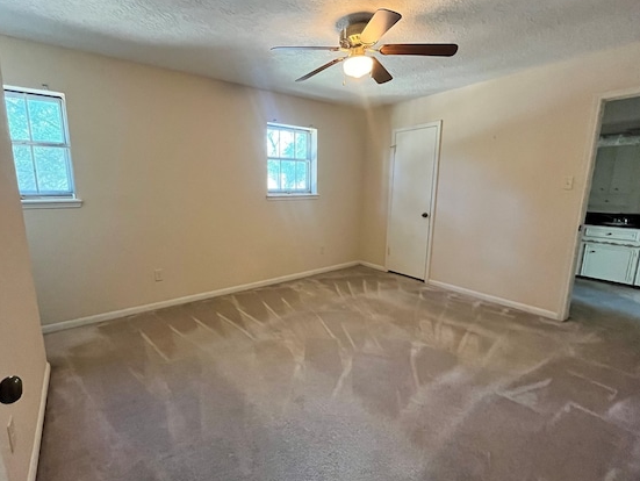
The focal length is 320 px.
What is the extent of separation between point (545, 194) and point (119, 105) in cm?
414

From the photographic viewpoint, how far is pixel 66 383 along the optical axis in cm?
203

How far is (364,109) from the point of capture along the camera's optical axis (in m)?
4.78

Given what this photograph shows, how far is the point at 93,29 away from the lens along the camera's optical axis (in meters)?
2.21

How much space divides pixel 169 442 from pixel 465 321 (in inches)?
106

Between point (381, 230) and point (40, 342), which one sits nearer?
point (40, 342)

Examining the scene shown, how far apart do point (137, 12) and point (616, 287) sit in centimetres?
600

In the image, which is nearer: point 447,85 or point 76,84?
point 76,84

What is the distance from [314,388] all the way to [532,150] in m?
3.09

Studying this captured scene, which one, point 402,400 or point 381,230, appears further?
point 381,230

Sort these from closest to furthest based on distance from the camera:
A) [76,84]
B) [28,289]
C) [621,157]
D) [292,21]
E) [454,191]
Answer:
[28,289], [292,21], [76,84], [454,191], [621,157]

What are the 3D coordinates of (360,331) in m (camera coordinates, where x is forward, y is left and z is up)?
(2.89, -0.36, -0.82)

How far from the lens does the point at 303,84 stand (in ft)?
11.6

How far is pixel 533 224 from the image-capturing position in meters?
3.33

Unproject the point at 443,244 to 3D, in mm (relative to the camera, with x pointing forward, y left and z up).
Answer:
(4103, -1542, -48)

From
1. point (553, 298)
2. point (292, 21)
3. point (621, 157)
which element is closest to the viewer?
point (292, 21)

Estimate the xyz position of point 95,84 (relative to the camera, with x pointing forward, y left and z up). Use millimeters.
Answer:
(2660, 1965, 1367)

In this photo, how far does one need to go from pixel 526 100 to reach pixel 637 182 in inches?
111

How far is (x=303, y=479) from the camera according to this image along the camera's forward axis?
57.6 inches

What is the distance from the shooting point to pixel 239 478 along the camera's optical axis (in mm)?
1452

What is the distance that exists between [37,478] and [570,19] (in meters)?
4.02

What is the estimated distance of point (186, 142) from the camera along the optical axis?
322 cm

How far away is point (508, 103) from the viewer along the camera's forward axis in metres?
3.37
